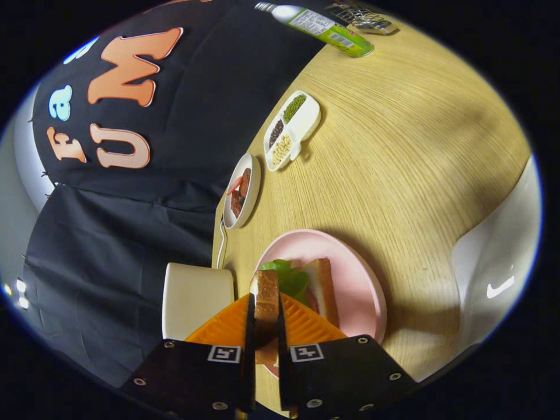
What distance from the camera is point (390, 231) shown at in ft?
0.436

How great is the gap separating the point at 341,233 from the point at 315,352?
13.6 centimetres

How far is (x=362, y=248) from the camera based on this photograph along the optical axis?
153 mm

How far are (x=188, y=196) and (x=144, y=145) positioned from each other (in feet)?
1.559

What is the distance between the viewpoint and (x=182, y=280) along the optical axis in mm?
314

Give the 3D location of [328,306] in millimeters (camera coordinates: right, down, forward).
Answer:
(43, 93, 140)

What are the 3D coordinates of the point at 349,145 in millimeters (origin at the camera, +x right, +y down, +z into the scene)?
(79, -83, 195)

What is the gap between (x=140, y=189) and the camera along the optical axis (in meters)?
0.867

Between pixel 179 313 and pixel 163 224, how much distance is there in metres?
0.850

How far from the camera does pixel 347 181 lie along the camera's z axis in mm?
188

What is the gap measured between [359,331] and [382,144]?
0.609 feet

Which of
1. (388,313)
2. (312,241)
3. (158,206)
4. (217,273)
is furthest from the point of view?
(158,206)

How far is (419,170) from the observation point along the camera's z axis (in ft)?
0.387

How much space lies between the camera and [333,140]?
8.68 inches

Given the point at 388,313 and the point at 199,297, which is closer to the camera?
the point at 388,313

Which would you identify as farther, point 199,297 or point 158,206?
point 158,206

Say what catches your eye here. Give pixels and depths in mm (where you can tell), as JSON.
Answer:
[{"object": "white sleeve", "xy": [498, 256]}, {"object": "white cord", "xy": [221, 247]}, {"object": "pink plate", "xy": [370, 280], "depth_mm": 107}, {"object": "wooden table", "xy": [410, 151], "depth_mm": 126}]

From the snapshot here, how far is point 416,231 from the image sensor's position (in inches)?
4.43
